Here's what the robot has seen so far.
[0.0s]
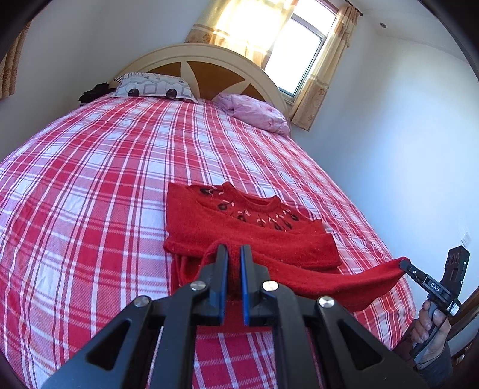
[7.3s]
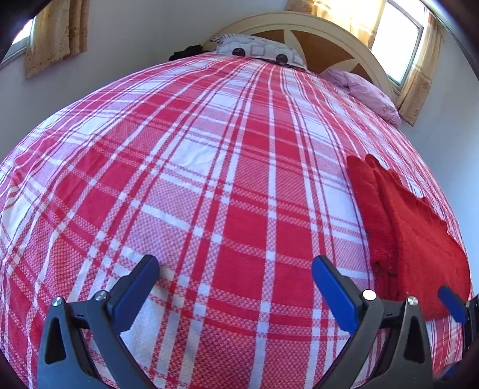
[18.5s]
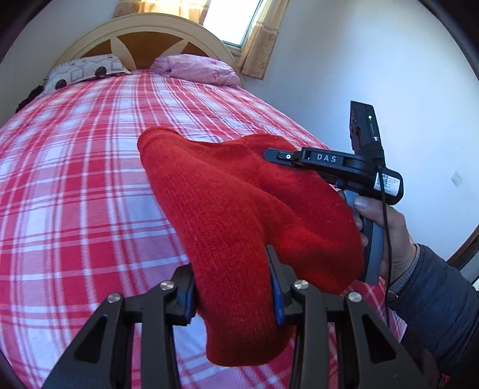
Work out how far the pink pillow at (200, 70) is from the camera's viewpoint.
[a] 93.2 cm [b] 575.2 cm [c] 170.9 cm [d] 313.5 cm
a
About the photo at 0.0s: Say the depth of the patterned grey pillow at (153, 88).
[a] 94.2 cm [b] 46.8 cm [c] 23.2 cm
a
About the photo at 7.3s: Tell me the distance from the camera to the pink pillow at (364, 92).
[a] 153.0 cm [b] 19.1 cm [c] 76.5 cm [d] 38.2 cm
c
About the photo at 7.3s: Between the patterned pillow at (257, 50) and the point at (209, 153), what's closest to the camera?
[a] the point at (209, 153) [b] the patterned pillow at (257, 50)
a
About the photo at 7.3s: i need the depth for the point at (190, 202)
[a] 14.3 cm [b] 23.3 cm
a
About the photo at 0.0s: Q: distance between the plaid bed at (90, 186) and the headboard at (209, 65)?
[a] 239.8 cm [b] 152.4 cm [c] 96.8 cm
b
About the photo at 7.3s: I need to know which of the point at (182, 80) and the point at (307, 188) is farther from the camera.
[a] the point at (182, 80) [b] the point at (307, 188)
a
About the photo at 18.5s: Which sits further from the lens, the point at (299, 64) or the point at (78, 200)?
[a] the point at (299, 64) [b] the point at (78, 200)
a
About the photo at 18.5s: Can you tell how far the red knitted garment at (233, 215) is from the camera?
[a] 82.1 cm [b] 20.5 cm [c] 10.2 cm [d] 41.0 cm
c
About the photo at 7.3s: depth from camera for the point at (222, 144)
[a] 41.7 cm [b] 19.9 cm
b
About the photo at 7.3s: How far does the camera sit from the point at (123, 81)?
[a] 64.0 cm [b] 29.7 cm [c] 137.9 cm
b
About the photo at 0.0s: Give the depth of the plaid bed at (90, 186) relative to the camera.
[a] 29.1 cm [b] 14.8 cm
a
